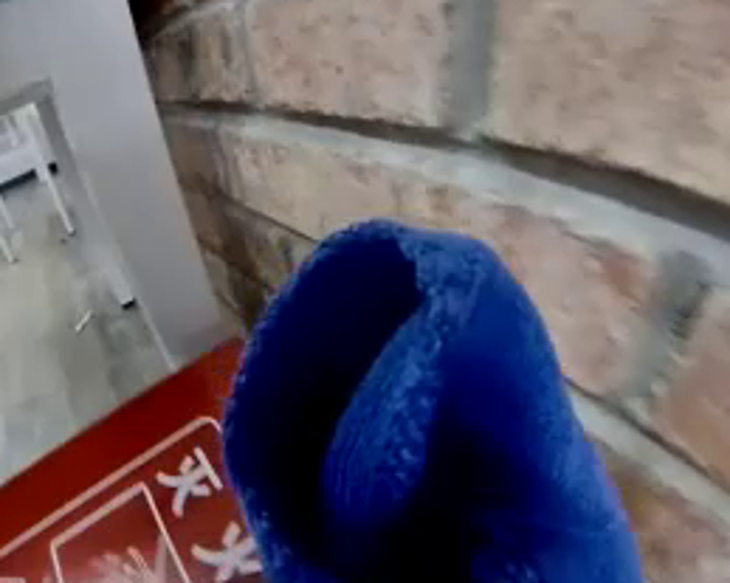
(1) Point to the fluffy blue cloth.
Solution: (x=404, y=432)
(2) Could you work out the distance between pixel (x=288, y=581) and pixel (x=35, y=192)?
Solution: 4004 mm
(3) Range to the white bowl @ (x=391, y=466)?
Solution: white bowl not visible
